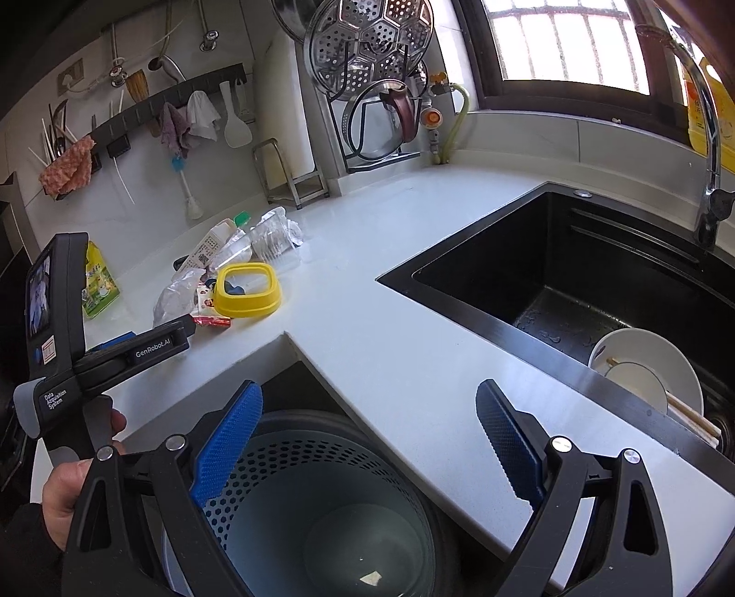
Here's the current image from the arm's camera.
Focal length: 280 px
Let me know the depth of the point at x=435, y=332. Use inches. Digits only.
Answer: 7.6
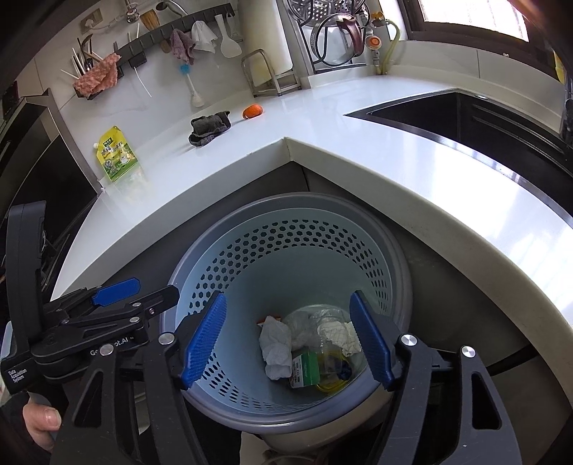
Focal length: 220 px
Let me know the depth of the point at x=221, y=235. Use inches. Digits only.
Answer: 11.5
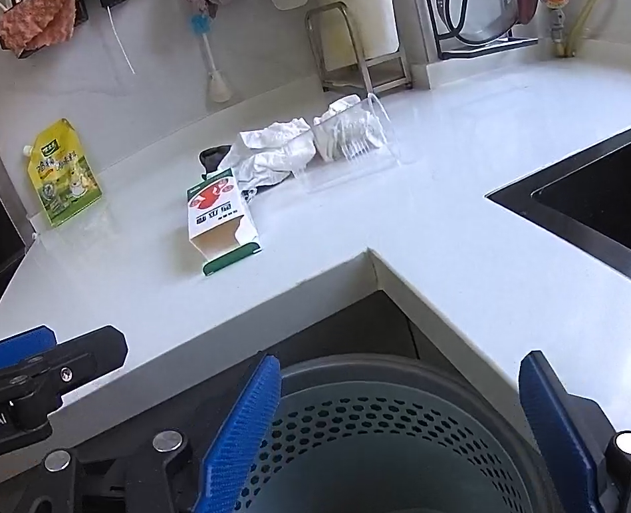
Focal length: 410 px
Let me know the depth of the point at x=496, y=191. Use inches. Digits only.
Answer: 11.0
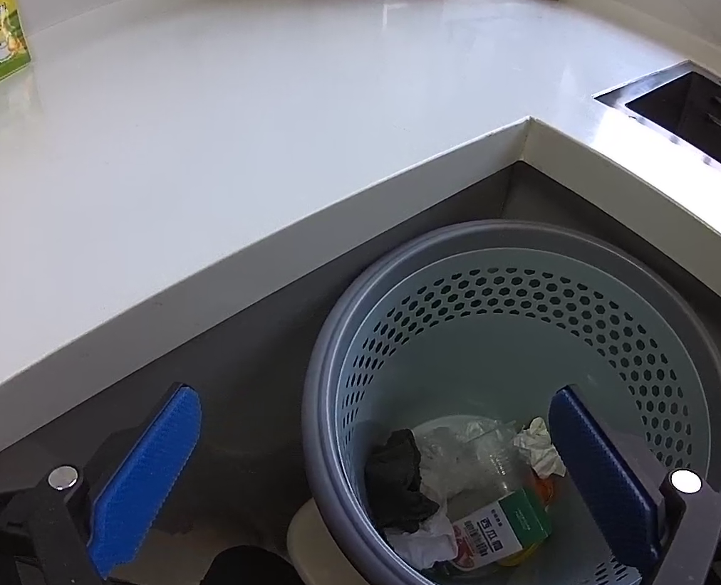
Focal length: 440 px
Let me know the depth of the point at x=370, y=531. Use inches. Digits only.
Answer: 6.7
